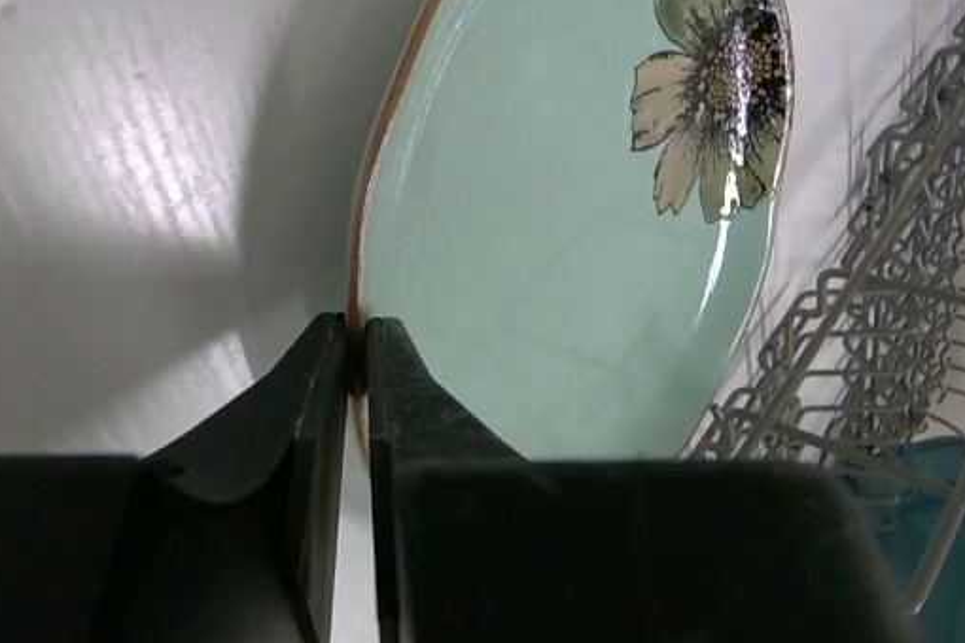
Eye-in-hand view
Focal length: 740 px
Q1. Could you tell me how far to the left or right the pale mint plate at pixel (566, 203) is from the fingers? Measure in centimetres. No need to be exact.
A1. 6 centimetres right

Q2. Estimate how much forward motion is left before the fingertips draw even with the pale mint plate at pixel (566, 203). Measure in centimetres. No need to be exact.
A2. about 6 centimetres

